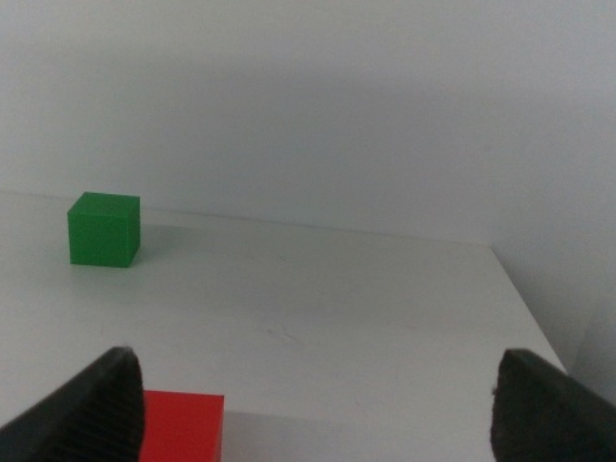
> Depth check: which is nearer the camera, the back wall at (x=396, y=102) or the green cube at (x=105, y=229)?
green cube
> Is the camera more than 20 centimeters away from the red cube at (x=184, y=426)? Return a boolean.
True
